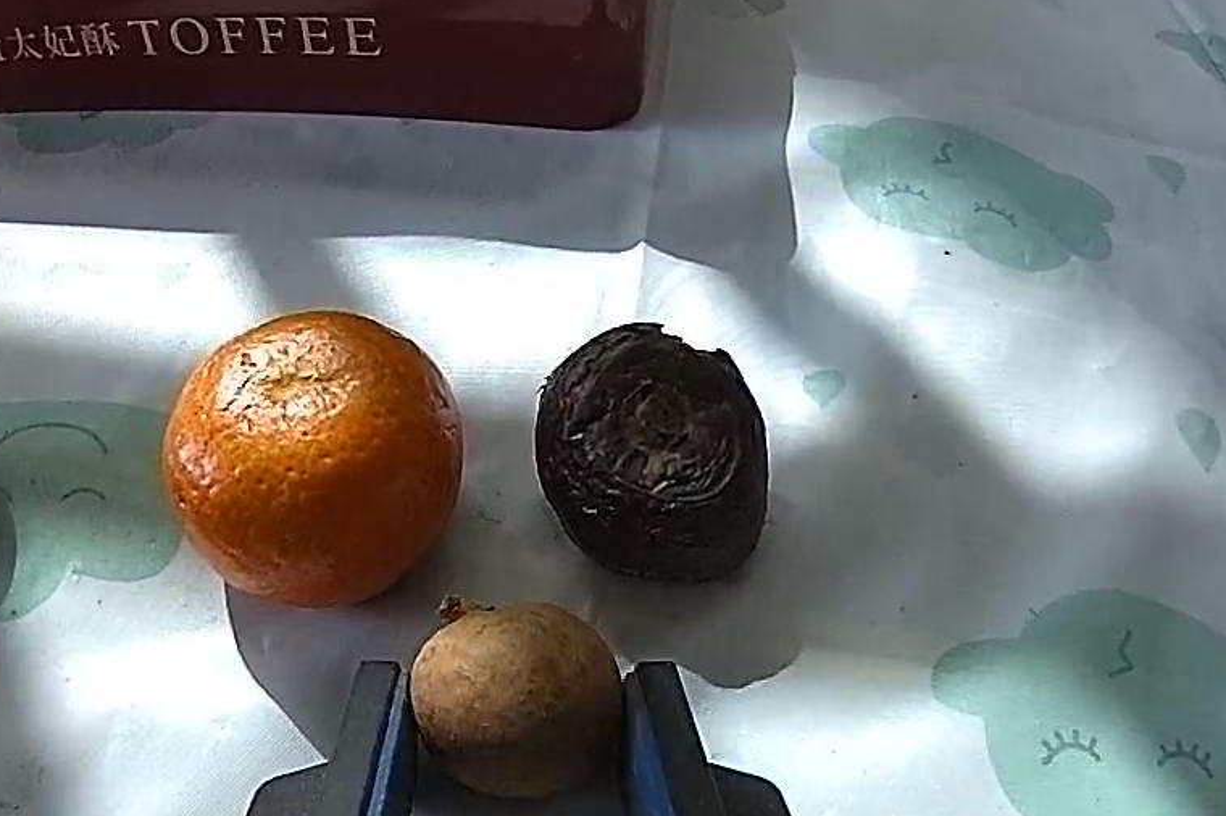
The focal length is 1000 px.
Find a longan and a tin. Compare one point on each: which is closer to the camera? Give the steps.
Longan: pixel (518, 700), depth ≈ 10.7 cm
Tin: pixel (260, 57), depth ≈ 20.6 cm
Compare the depths: 10.7 < 20.6
Closer: longan
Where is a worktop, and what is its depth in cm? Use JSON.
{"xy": [1160, 347], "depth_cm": 16.9}
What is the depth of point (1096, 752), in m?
0.121
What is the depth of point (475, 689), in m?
0.108
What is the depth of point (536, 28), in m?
0.193
